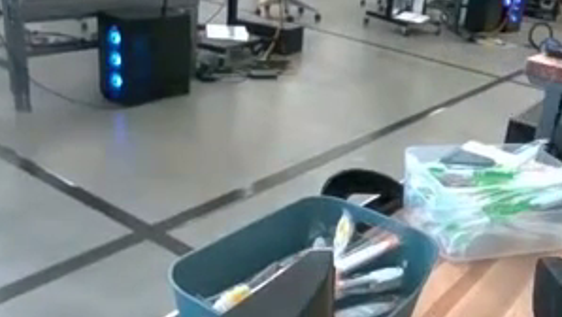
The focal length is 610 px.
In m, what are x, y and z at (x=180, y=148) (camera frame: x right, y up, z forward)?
(-0.477, 0.048, 3.115)

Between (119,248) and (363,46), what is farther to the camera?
(363,46)

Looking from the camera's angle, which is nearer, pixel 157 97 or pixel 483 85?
pixel 157 97

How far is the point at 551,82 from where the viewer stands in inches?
65.68

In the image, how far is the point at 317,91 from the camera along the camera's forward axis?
13.785ft

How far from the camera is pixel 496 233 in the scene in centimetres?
64.3

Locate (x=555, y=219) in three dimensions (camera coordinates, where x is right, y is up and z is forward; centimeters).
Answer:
(31.2, -6.9, 65.5)

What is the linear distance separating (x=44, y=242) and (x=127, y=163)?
721 millimetres

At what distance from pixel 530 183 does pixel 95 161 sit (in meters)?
2.496

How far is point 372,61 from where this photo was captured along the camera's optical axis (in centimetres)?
505.1

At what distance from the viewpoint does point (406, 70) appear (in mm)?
4897

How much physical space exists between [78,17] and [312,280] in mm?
3623

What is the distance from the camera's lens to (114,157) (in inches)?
116.66

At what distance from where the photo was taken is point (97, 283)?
2.036 meters

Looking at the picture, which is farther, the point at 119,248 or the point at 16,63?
the point at 16,63

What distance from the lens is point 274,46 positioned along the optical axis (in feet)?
15.625

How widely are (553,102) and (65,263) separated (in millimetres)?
1645

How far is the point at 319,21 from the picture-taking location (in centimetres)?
592.0

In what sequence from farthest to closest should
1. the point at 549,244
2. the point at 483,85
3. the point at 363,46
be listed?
the point at 363,46 > the point at 483,85 > the point at 549,244

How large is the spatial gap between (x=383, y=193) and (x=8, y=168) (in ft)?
7.835

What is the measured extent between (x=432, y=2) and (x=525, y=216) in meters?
5.619

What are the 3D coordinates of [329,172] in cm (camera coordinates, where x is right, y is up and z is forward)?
(24.0, -6.9, 295.8)

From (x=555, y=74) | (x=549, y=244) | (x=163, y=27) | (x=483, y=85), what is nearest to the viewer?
(x=549, y=244)
